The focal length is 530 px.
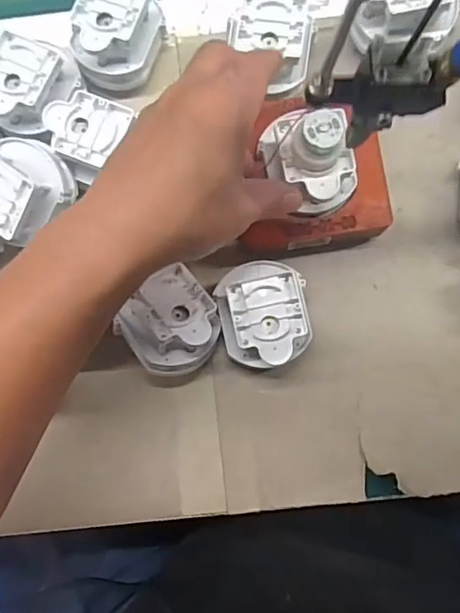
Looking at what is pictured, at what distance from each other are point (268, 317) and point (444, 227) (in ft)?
0.517

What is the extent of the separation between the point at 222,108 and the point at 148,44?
168 millimetres

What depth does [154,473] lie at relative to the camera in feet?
1.165

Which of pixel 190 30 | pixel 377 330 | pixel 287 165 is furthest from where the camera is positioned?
pixel 190 30

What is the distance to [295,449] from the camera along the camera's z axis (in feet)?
1.192

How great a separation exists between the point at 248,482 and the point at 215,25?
1.121 feet

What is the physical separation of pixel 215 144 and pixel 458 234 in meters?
0.225

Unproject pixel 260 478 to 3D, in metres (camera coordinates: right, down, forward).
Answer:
(0.021, 0.119, 0.359)

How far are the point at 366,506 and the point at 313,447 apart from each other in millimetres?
52

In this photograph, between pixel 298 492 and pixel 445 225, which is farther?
pixel 445 225

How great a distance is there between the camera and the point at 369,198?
368 millimetres

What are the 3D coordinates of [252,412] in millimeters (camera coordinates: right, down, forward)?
(16, 75, 368)

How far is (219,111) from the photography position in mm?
257

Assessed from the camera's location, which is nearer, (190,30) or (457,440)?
(457,440)

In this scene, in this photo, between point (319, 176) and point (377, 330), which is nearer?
point (319, 176)

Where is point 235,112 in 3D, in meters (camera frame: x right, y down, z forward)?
(0.002, -0.091, 0.261)

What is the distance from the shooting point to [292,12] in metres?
0.371

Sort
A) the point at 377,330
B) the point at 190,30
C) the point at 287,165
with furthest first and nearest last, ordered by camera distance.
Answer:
the point at 190,30 → the point at 377,330 → the point at 287,165

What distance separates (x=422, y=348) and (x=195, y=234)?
0.203 m

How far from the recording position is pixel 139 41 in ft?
1.265

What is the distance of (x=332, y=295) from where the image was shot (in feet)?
1.272

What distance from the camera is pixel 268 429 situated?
0.366 meters

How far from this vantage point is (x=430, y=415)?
371 mm
